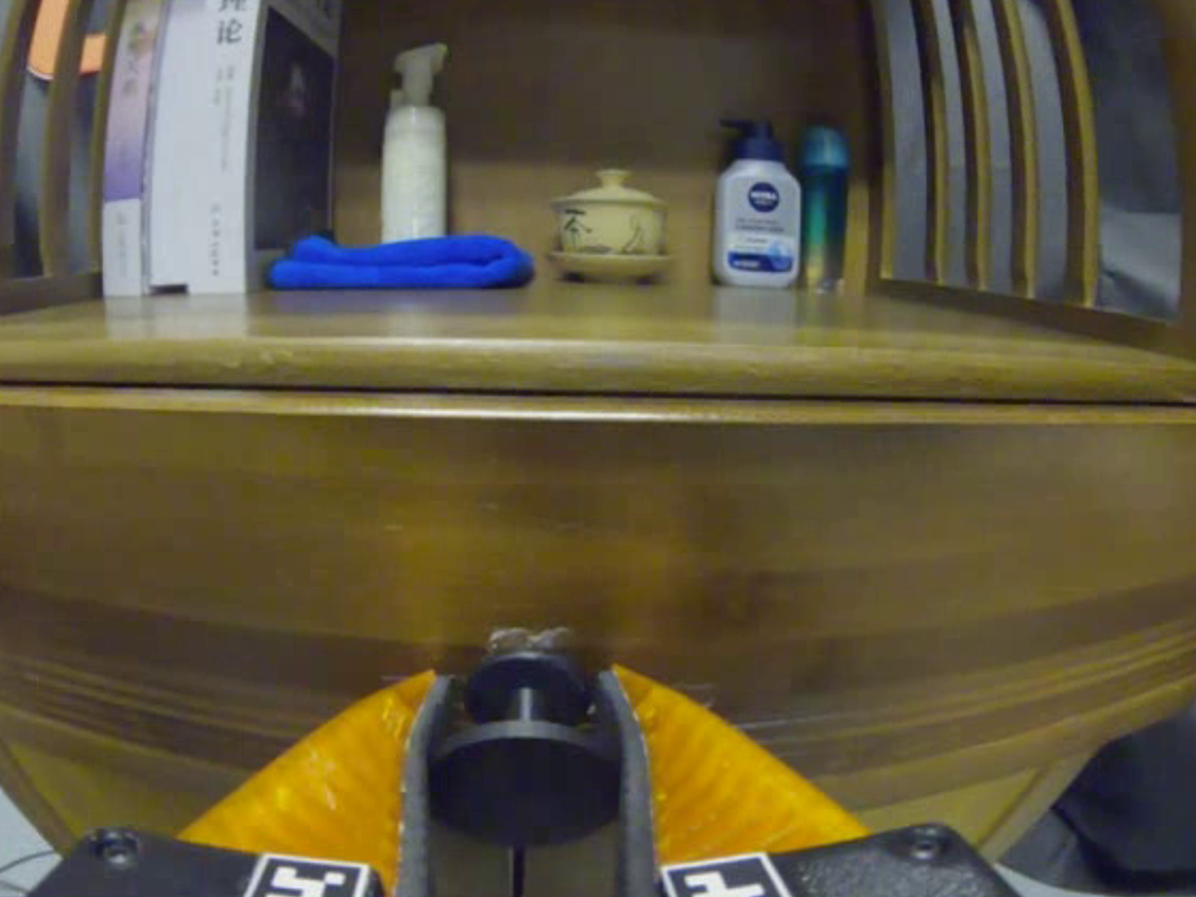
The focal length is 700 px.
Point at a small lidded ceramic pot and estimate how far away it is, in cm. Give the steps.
Position in the image: (610, 221)
Edge pixels: (557, 225), (664, 225)
Size in the image = 664 - 557 = 107 px
Physical size ≈ 6.9 cm
Distance = focal length × physical size / size in the image = 700 × 6.9 / 107 = 45.1 cm
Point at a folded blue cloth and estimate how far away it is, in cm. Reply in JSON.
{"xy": [405, 262], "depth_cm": 36.9}
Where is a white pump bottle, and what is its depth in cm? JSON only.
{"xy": [756, 206], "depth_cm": 46.4}
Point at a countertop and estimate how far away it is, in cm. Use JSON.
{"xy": [538, 356], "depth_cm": 15.2}
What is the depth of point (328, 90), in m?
0.455
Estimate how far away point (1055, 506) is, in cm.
13.9
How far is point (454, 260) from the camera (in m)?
0.372
